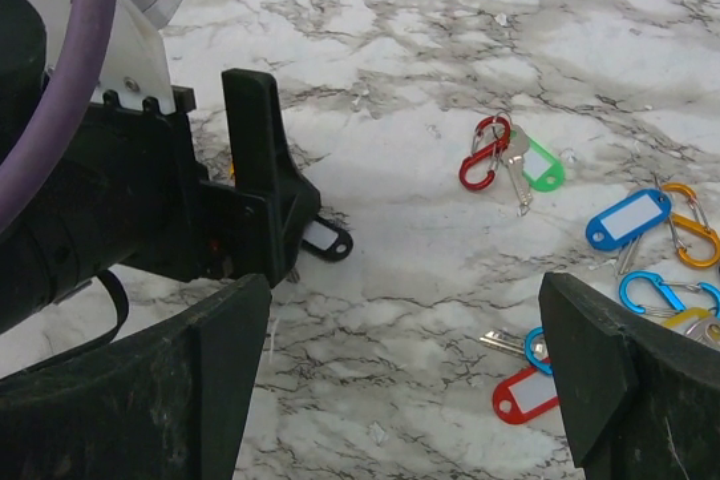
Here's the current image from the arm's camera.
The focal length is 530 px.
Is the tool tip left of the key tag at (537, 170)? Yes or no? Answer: Yes.
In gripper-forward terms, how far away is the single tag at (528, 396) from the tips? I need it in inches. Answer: Roughly 0.6 inches.
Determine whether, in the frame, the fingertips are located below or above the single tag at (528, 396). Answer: Above.
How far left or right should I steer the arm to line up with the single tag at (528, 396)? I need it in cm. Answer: Right: 5.7 centimetres.
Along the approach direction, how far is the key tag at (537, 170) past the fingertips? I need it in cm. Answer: Roughly 13.8 centimetres.
